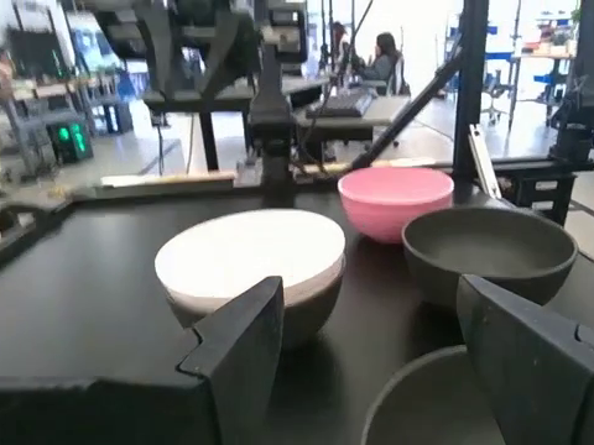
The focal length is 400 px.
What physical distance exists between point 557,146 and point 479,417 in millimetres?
725

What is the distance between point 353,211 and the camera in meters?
0.50

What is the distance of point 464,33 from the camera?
0.67m

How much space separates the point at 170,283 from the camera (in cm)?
29.8

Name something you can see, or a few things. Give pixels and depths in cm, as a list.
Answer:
- white bowl (248, 254): 37.3 cm
- dark bowl (314, 315): 30.8 cm

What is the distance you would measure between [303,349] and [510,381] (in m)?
0.29

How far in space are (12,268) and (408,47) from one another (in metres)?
3.82

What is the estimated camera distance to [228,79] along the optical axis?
356mm

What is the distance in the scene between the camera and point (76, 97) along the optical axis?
14.260ft

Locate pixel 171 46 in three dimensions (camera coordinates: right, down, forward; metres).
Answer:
(-0.105, -0.149, 0.350)

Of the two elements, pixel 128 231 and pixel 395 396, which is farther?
pixel 128 231

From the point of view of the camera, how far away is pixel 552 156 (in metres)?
0.78

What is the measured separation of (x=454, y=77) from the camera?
0.70 meters

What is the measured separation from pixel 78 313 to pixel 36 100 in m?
4.44

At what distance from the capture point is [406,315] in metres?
0.38

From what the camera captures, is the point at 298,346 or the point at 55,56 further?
the point at 55,56

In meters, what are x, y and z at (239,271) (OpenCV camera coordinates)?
(-0.050, 0.044, 0.364)

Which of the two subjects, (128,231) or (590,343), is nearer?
(590,343)
